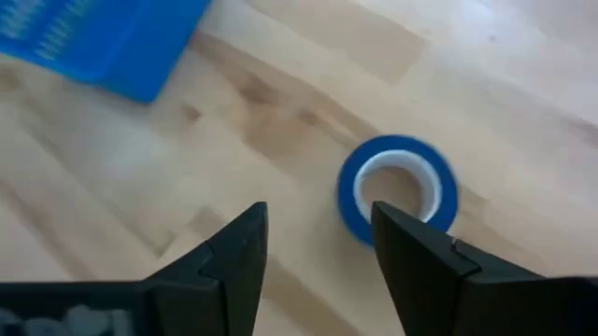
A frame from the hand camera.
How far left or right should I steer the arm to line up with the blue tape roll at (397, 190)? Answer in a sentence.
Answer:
Relative to the jaws, the side-to-side position of the blue tape roll at (397, 190) is 5 cm to the right.
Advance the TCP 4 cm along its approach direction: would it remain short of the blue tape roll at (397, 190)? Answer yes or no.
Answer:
Yes
